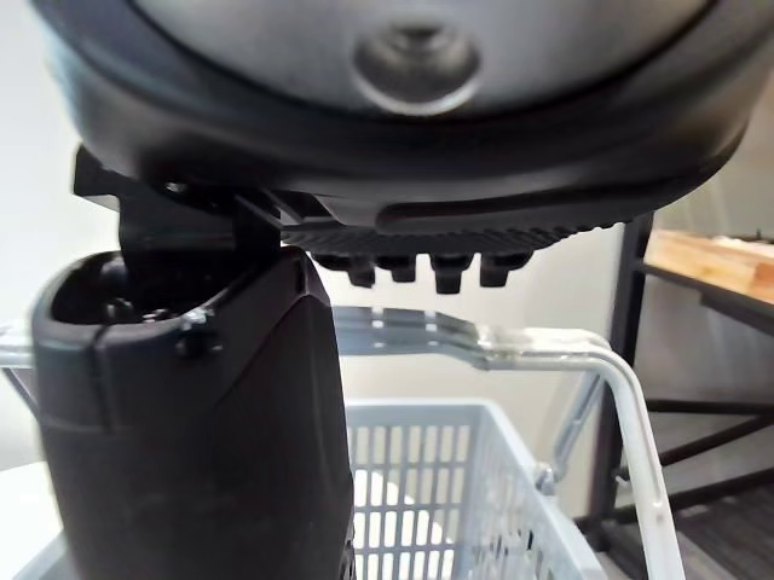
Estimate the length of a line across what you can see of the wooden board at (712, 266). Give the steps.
True span ~ 8.5 cm
Opposite edges: (707, 283), (721, 238)
Span in pixels = sqrt((721 - 707)**2 + (283 - 238)**2) = 47 px
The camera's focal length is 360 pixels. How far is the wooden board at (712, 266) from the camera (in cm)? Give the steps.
Depth = focal length * true span / span in pixels = 360 * 8.5 / 47 = 65.1 cm
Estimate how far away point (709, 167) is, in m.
0.056
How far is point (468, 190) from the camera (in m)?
0.057
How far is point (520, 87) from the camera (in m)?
0.045
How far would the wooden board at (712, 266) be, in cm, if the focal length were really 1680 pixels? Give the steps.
Depth = focal length * true span / span in pixels = 1680 * 8.5 / 47 = 303.8 cm
